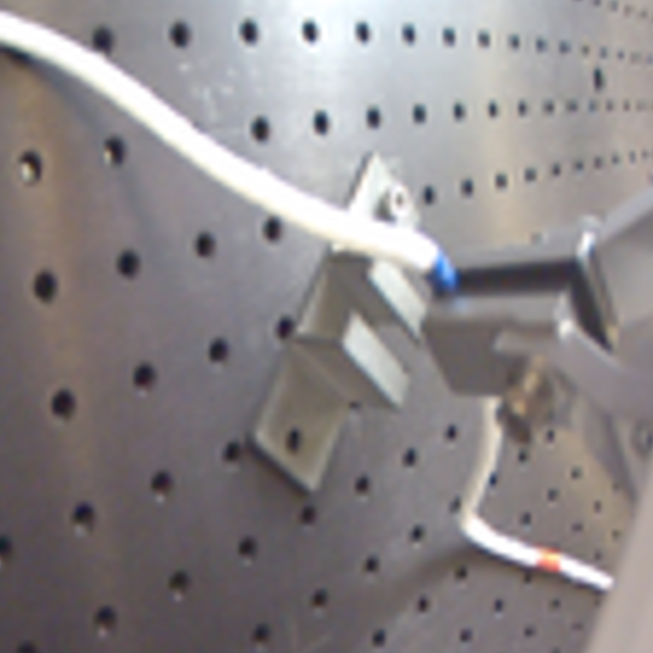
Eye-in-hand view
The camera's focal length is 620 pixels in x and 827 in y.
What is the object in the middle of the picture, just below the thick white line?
It is a bent grey metal bracket.
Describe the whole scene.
A grey metal surface covered with rows of small dark holes fills the view, with a bent metal bracket mounted near the middle. A white cable with a blue end runs in from the upper left, and a thinner pale one with a reddish mark is at the lower right. Grey metal parts come in from the right side, and the picture is quite blurry.
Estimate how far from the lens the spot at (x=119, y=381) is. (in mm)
165 mm
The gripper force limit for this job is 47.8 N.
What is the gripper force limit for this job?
47.8 N
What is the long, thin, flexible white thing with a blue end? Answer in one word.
Cable
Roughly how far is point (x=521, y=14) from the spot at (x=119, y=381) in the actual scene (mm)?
230 mm
